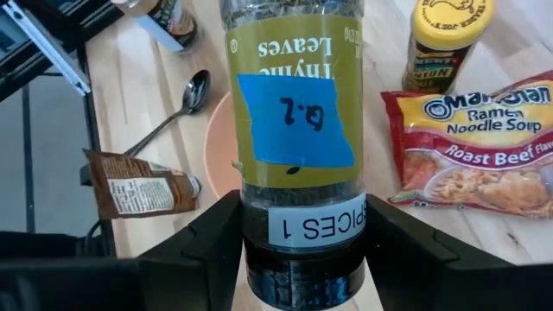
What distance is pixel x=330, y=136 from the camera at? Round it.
Roughly 8 cm from the viewpoint.
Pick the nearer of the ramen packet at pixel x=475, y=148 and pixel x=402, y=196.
The ramen packet at pixel x=475, y=148 is closer to the camera.
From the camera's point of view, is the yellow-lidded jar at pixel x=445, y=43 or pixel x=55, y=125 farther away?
Pixel x=55, y=125.
